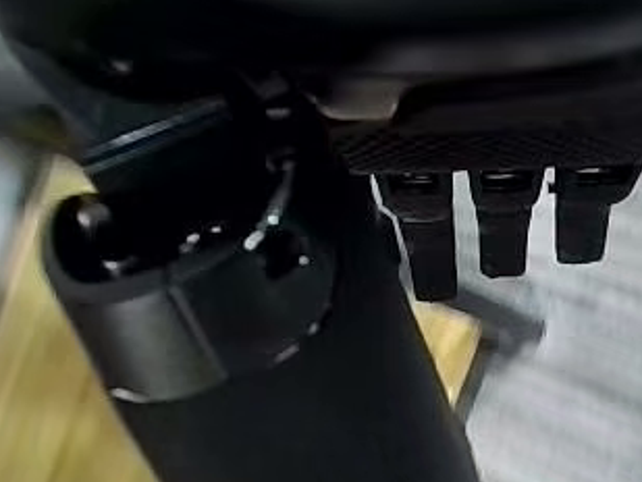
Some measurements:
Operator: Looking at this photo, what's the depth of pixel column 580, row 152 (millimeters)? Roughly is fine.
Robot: 69
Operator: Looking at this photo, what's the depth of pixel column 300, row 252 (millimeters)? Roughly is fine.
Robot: 59
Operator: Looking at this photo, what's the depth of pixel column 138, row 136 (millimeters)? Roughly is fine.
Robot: 60
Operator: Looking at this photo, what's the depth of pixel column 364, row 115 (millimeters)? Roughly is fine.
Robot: 61
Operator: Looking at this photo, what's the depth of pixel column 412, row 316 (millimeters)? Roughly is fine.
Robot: 70
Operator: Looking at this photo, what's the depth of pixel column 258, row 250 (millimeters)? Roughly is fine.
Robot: 57
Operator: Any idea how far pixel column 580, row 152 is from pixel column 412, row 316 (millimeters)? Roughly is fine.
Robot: 27
